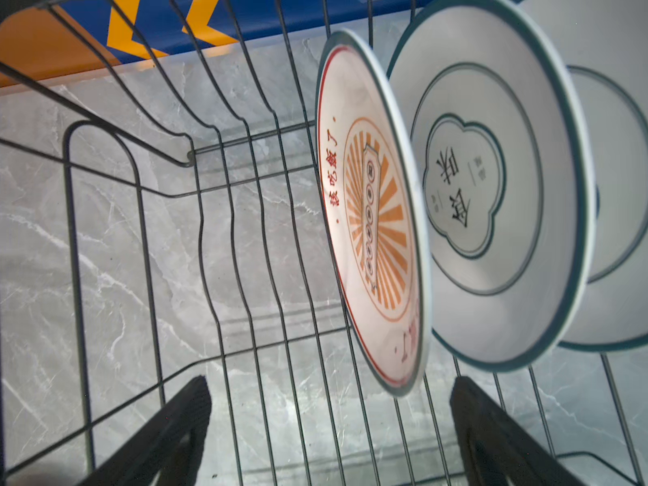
**Question:** how much left or right till im lined up with the dish rack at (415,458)
**Answer:** Relative to the jaws, the side-to-side position of the dish rack is 70 millimeters right.

**Question:** Estimate how far the foremost plate at (374,211) sits to the left or right of the gripper tips.
**Answer:** Taken left-right from the claw, the foremost plate at (374,211) is located 23 millimeters right.

**Question:** Advance the TCP 170 millimeters along its approach direction: would it remain short of the foremost plate at (374,211)?
**Answer:** No

**Question:** If we only count the gripper's forward direction, how far is the dish rack from the fingertips?
**Answer:** The along-axis distance from the fingertips to the dish rack works out to 63 millimeters.

